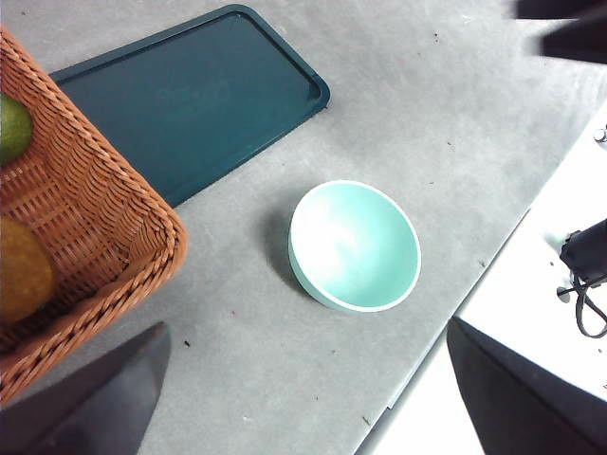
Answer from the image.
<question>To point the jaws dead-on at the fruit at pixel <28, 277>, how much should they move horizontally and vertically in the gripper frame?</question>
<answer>The gripper should go 17.9 centimetres left and 5.4 centimetres down.</answer>
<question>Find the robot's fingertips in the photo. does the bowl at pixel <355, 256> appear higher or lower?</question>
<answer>In the photo, the bowl at pixel <355, 256> appears higher than the robot's fingertips.</answer>
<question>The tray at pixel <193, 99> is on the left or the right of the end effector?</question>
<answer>It's left for the tray at pixel <193, 99>.</answer>
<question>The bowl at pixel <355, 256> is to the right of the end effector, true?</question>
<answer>Yes.</answer>
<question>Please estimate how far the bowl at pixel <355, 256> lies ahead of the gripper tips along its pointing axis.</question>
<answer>About 28.4 centimetres, forward only.</answer>
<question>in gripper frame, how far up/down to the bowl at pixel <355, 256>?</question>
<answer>In the end effector's frame, the vertical correction needed to align with the bowl at pixel <355, 256> is 10.4 centimetres down.</answer>
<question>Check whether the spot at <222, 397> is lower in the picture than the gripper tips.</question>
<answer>Yes.</answer>
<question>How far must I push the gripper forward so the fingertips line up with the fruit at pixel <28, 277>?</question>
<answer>Approx. 14.0 centimetres.</answer>
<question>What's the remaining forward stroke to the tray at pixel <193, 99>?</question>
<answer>34.4 centimetres from the fingertips.</answer>
